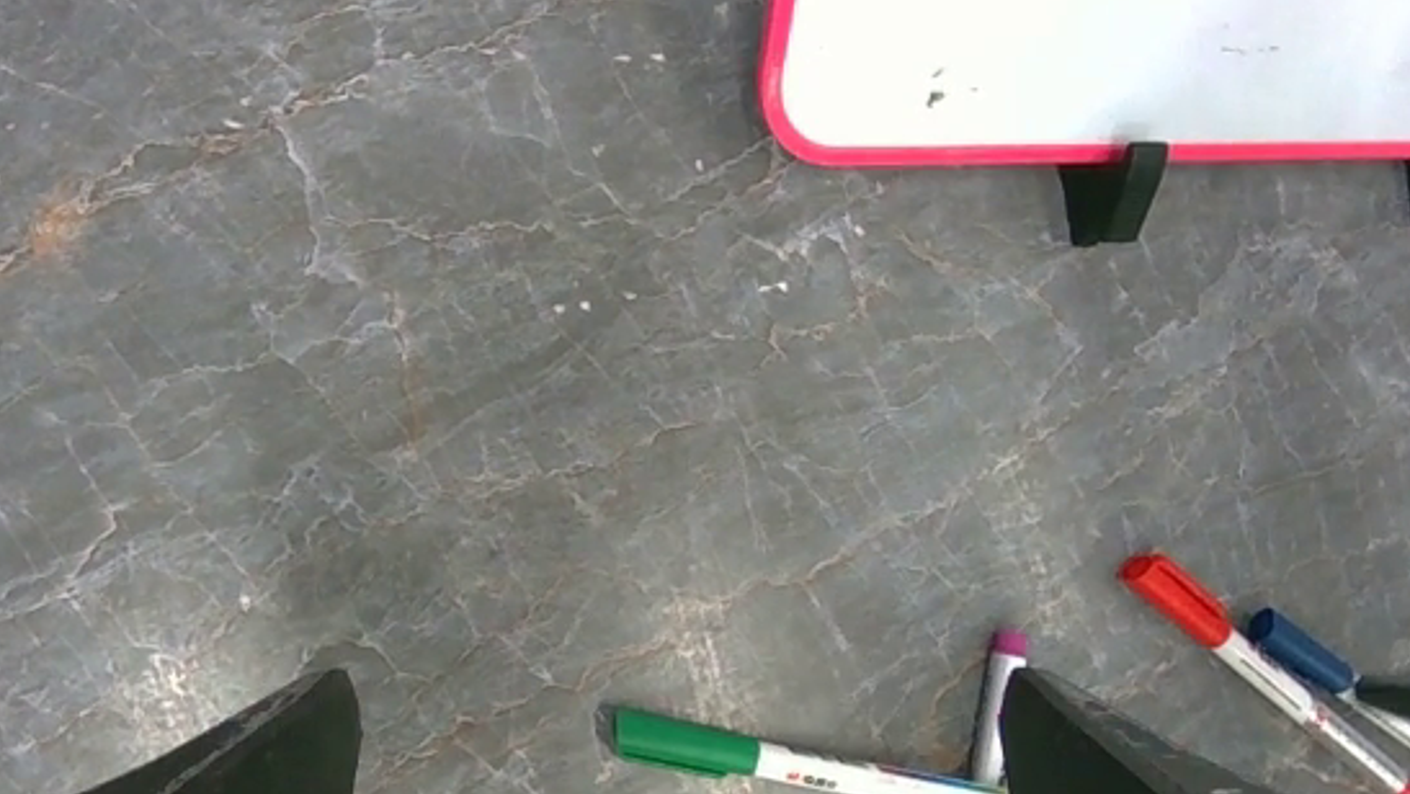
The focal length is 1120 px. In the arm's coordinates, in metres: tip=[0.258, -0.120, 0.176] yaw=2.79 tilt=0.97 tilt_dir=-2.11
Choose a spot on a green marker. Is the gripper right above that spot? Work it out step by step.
Green marker: pixel (663, 743)
Where the gripper would land: (522, 662)
Offset right in the image ~ 0.038 m
Offset up in the image ~ -0.022 m
Image right, in the arm's axes = (cos(yaw), sin(yaw)) = (cos(2.79), sin(2.79)) = (-0.939, 0.344)
Image up, in the arm's axes = (-sin(yaw), cos(yaw)) = (-0.344, -0.939)
Move = offset right * image right + offset up * image up = 0.038 * (-0.939, 0.344) + (-0.022) * (-0.344, -0.939) = (-0.028, 0.034) m
Target = tip + move = (0.258, -0.120) + (-0.028, 0.034) = (0.230, -0.086) m
Length of the move = sqrt((-0.028)**2 + 0.034**2) = 0.044 m
Lined up (within 0.02 m)? 0.044 >= 0.02, so no
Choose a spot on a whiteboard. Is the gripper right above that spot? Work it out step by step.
Whiteboard: pixel (967, 47)
Where the gripper would land: (522, 662)
Offset right in the image ~ 0.113 m
Offset up in the image ~ 0.168 m
Image right, in the arm's axes = (cos(yaw), sin(yaw)) = (cos(2.79), sin(2.79)) = (-0.939, 0.344)
Image up, in the arm's axes = (-sin(yaw), cos(yaw)) = (-0.344, -0.939)
Move = offset right * image right + offset up * image up = 0.113 * (-0.939, 0.344) + 0.168 * (-0.344, -0.939) = (-0.164, -0.119) m
Target = tip + move = (0.258, -0.120) + (-0.164, -0.119) = (0.094, -0.239) m
Length of the move = sqrt((-0.164)**2 + (-0.119)**2) = 0.203 m
Lined up (within 0.02 m)? 0.203 >= 0.02, so no
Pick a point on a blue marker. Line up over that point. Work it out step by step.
Blue marker: pixel (1315, 666)
Where the gripper would land: (522, 662)
Offset right in the image ~ 0.268 m
Offset up in the image ~ -0.003 m
Image right, in the arm's axes = (cos(yaw), sin(yaw)) = (cos(2.79), sin(2.79)) = (-0.939, 0.344)
Image up, in the arm's axes = (-sin(yaw), cos(yaw)) = (-0.344, -0.939)
Move = offset right * image right + offset up * image up = 0.268 * (-0.939, 0.344) + (-0.003) * (-0.344, -0.939) = (-0.251, 0.095) m
Target = tip + move = (0.258, -0.120) + (-0.251, 0.095) = (0.007, -0.025) m
Length of the move = sqrt((-0.251)**2 + 0.095**2) = 0.268 m
Lined up to begin with (within 0.02 m)? 0.268 >= 0.02, so no
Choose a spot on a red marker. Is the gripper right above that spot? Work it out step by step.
Red marker: pixel (1156, 578)
Where the gripper would land: (522, 662)
Offset right in the image ~ 0.204 m
Offset up in the image ~ 0.026 m
Image right, in the arm's axes = (cos(yaw), sin(yaw)) = (cos(2.79), sin(2.79)) = (-0.939, 0.344)
Image up, in the arm's axes = (-sin(yaw), cos(yaw)) = (-0.344, -0.939)
Move = offset right * image right + offset up * image up = 0.204 * (-0.939, 0.344) + 0.026 * (-0.344, -0.939) = (-0.200, 0.046) m
Target = tip + move = (0.258, -0.120) + (-0.200, 0.046) = (0.058, -0.074) m
Length of the move = sqrt((-0.200)**2 + 0.046**2) = 0.205 m
Lined up (within 0.02 m)? 0.205 >= 0.02, so no
